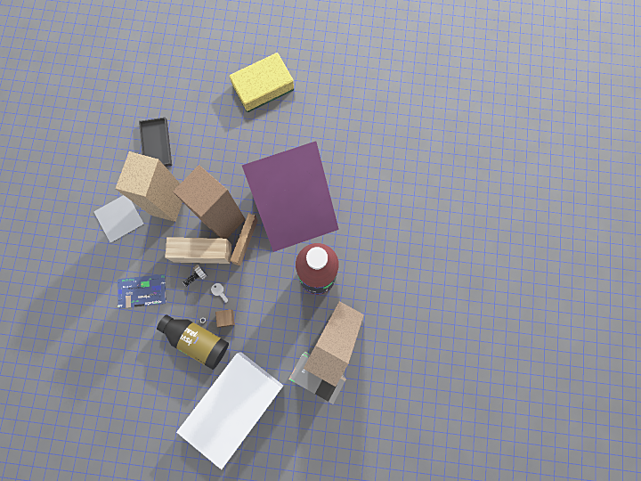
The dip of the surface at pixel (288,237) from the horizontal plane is 46 degrees.
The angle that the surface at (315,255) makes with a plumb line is 90 degrees.
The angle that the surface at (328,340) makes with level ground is 67 degrees.
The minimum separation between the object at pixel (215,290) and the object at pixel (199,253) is 4 cm.
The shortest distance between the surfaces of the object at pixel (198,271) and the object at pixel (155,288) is 4 cm.
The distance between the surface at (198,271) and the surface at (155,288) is 9 cm.
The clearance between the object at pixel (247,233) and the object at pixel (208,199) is 1 cm.
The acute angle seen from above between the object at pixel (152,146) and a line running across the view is 81 degrees.
